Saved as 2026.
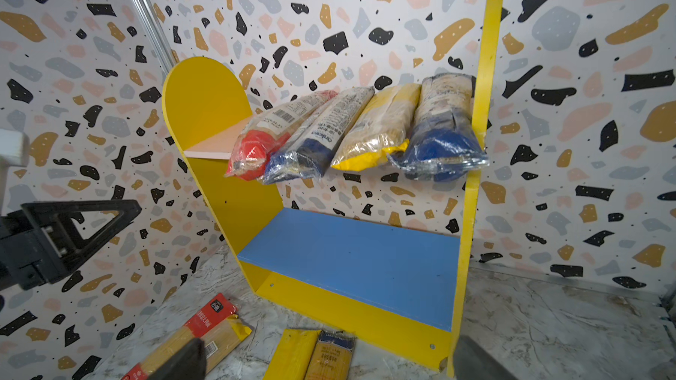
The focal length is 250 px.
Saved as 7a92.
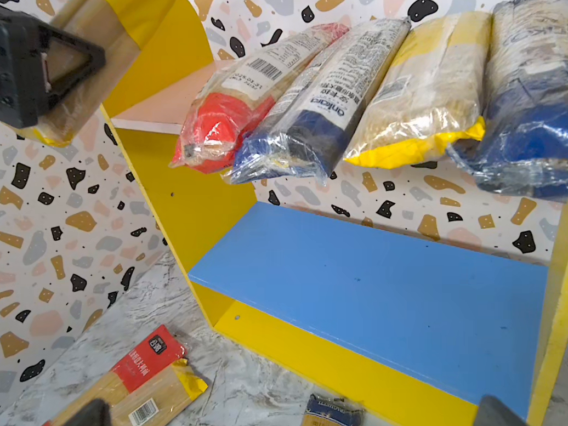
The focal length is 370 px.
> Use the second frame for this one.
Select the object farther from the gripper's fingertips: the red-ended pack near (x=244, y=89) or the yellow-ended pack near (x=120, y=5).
the yellow-ended pack
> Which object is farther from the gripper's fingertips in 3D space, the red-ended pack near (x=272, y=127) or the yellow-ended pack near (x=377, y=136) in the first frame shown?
the red-ended pack
